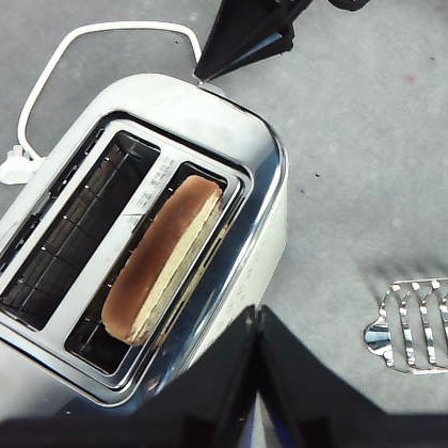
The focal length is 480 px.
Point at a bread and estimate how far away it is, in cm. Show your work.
Position in the image: (145, 286)
Edge pixels: (115, 336), (208, 180)
Size in pixels = √((208 − 115)² + (336 − 180)²) = 182 px
True size ≈ 10.5 cm
Depth = focal length × true size ÷ size in pixels = 480 × 10.5 ÷ 182 = 27.7 cm
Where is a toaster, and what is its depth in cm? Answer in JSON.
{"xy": [25, 348], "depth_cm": 29.3}
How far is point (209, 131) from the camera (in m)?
0.332
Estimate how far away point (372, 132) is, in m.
0.531
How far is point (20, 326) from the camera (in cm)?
29.6
